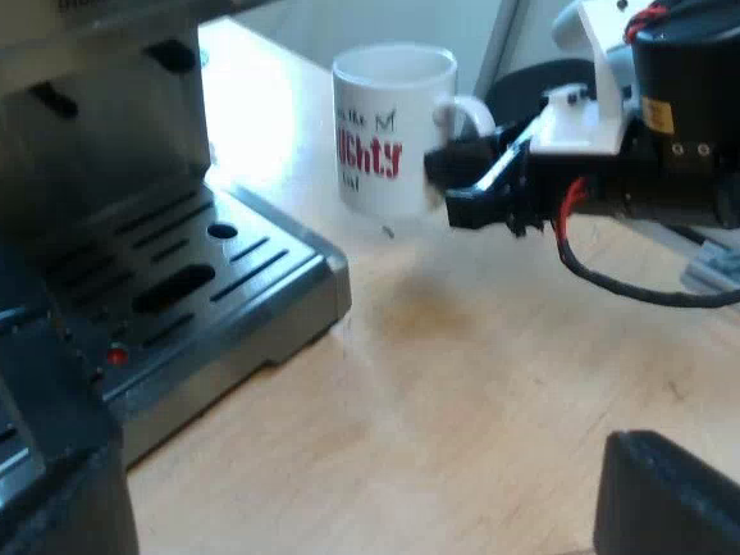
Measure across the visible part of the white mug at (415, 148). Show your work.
Physical size: about 11.6 cm
Endpoints: (411, 44), (418, 213)
Size in pixels = sqrt((418 - 411)^2 + (213 - 44)^2) = 169 px
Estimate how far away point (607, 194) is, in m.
0.40
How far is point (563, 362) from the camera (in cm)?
52.1
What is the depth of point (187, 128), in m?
0.48
